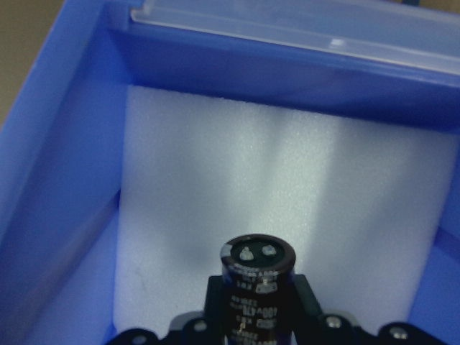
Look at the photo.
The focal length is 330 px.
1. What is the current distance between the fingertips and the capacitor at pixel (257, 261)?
Approximately 40mm.
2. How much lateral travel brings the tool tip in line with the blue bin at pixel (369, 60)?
Right 46mm.
